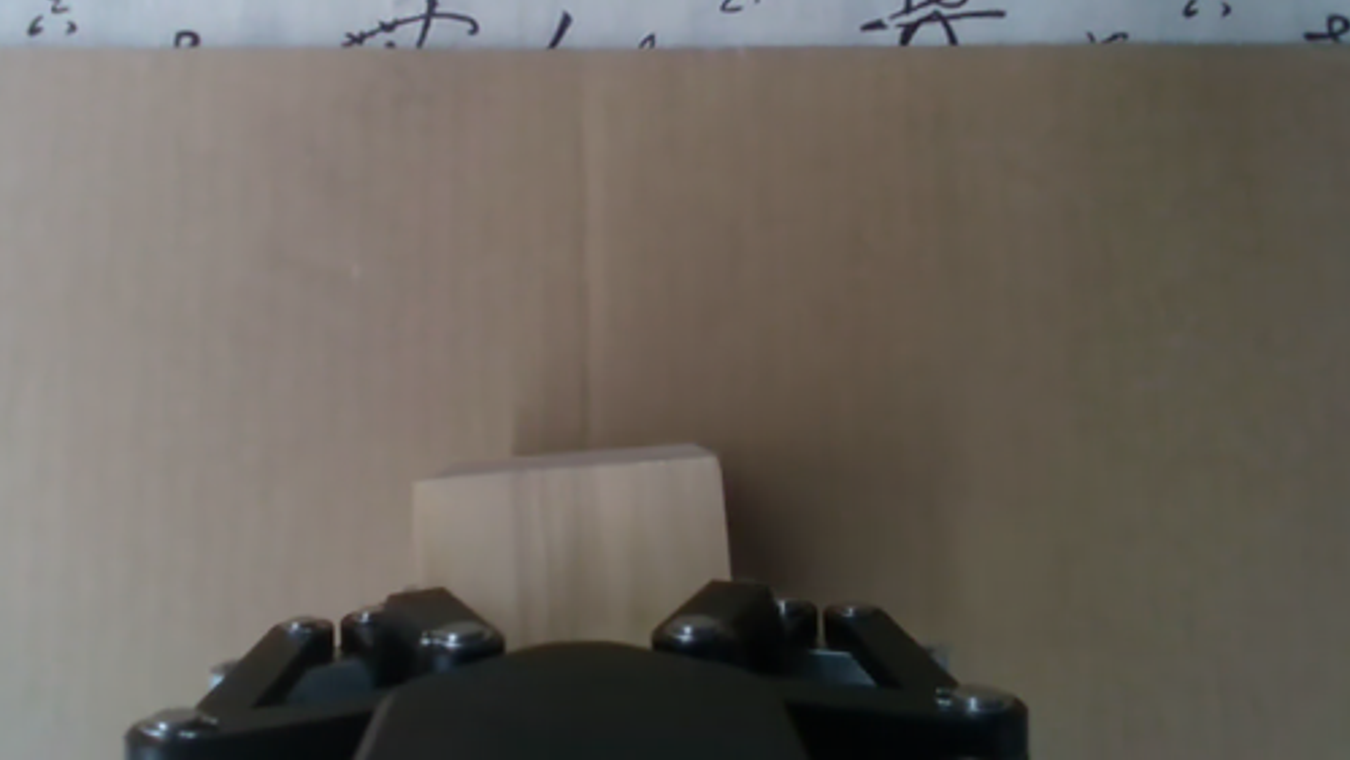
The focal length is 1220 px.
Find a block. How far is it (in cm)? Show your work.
Pixel: (572, 542)
Endpoints: (418, 562), (726, 539)
Span in the image = √((726 − 418)² + (562 − 539)²) = 309 px
Real span ≈ 4.8 cm
Distance = focal length × real span ÷ span in the image = 1220 × 4.8 ÷ 309 = 19.0 cm
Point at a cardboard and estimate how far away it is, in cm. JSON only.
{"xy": [1029, 290], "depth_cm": 31.0}
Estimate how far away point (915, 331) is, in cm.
30.9
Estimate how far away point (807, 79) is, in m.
0.318
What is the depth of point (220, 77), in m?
0.317
